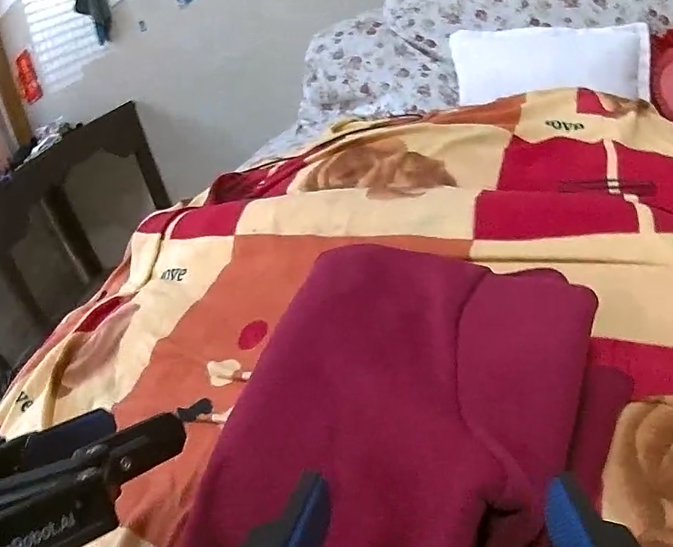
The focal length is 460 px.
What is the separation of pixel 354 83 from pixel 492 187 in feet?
2.181

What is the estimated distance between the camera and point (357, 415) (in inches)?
8.26

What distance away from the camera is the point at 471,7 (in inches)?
34.80

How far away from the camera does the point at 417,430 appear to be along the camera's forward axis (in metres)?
0.189

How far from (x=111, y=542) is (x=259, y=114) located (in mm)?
1545

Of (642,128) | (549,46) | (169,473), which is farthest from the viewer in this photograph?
(549,46)

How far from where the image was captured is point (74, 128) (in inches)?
65.32

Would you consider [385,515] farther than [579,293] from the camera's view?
No

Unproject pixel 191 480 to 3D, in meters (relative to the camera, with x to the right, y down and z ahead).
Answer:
(-0.103, 0.132, 0.279)

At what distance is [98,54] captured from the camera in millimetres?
1663

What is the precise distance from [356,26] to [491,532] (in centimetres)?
114.5

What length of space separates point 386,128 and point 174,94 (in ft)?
4.540

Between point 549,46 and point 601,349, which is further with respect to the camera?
point 549,46

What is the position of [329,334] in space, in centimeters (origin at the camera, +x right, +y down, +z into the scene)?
(-0.4, 3.4, 25.7)

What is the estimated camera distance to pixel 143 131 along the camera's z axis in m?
1.820

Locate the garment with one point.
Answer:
(420, 432)

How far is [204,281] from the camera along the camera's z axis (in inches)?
18.90

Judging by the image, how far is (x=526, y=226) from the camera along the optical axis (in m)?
0.342
